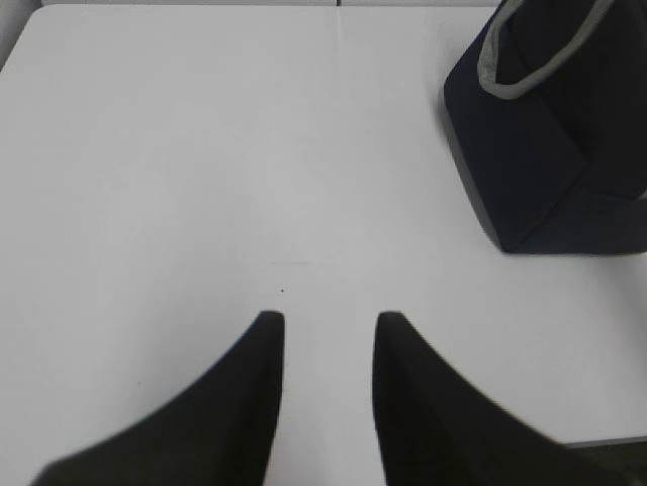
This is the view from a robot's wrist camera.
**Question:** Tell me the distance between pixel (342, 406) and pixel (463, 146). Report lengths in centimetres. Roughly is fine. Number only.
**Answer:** 30

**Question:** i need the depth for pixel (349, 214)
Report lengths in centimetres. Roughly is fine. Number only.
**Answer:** 47

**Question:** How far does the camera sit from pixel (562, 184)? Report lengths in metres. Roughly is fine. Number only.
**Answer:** 0.38

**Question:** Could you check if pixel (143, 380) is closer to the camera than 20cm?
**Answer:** No.

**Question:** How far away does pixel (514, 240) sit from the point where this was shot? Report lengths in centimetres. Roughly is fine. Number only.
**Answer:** 43

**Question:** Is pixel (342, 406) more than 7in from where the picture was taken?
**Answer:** Yes.

